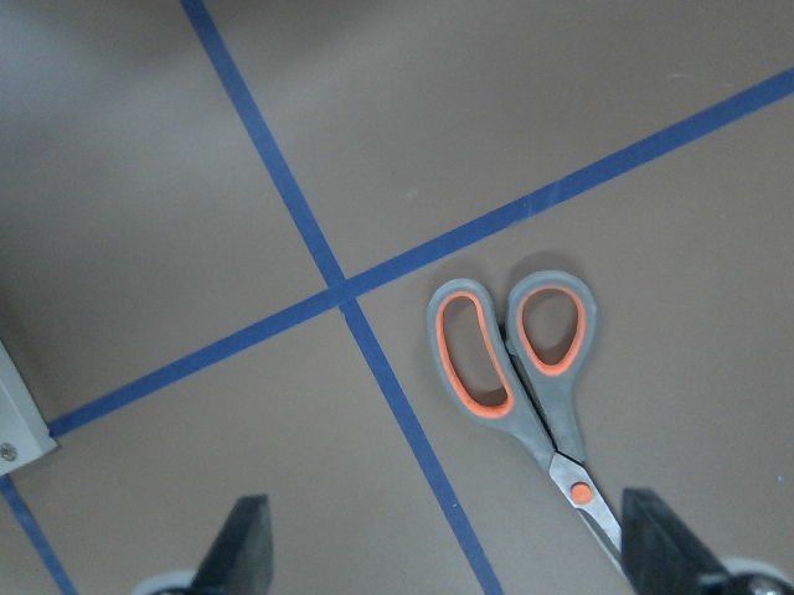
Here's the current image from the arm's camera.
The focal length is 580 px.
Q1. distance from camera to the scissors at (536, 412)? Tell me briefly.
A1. Maybe 28.1 centimetres.

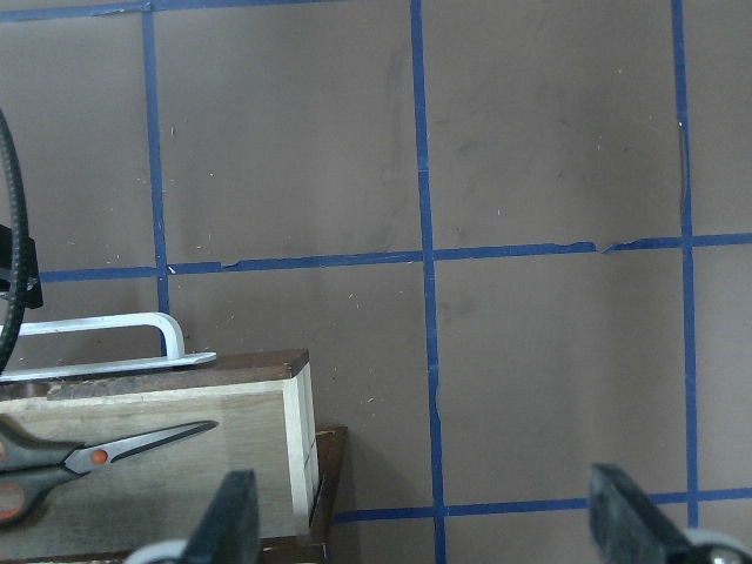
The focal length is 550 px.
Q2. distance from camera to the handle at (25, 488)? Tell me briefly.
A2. Maybe 36.1 centimetres.

